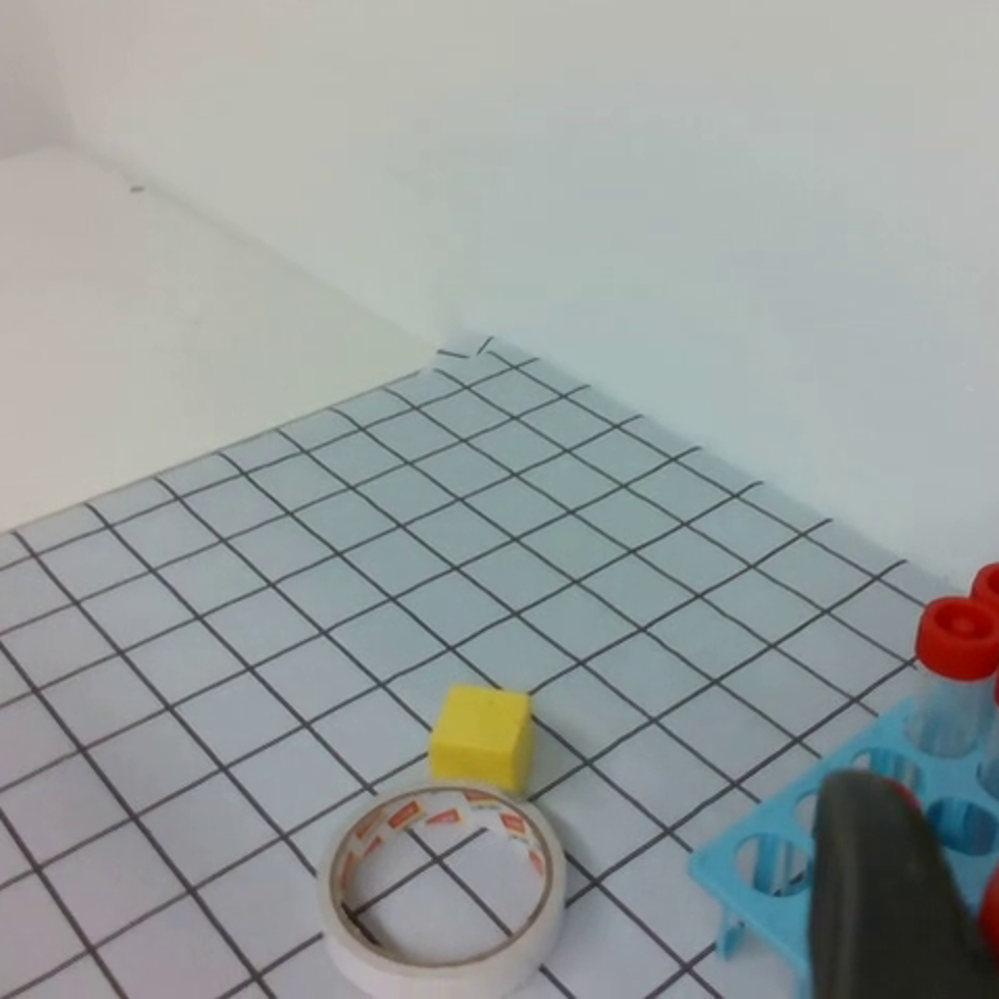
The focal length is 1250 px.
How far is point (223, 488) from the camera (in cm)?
69.6
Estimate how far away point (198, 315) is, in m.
0.883
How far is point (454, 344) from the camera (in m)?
0.840
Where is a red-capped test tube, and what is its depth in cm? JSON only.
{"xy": [960, 633], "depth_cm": 43.1}
